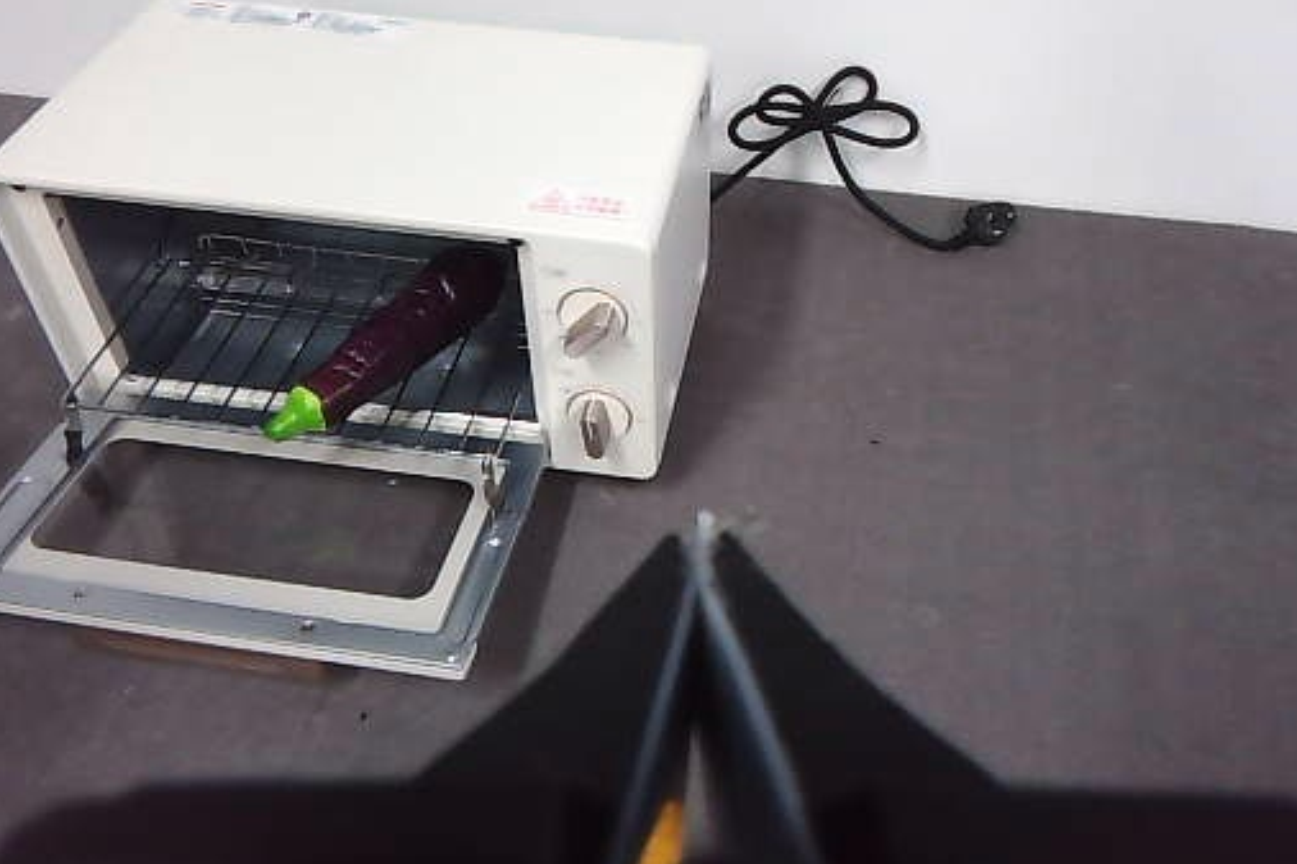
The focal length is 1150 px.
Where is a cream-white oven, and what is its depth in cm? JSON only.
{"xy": [378, 85], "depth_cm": 66.7}
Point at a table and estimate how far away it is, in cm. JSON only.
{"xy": [1093, 447], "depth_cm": 75.6}
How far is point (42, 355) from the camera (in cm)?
78.0
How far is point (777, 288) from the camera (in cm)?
86.4
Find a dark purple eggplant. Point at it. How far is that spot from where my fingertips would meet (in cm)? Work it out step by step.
Where the fingertips would meet: at (711, 614), depth: about 12.3 cm
Dark purple eggplant: at (388, 344), depth: about 63.7 cm
Ahead = object depth - fingertip depth = 63.7 - 12.3 = 51.4 cm
Right of the fingertips: about -17.4 cm
Down from the fingertips: about -2.5 cm
Straight-line distance = sqrt(ahead^2 + right^2 + down^2) = sqrt(51.4^2 + (-17.4)^2 + (-2.5)^2) = 54.3 cm
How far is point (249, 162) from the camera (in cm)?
60.6
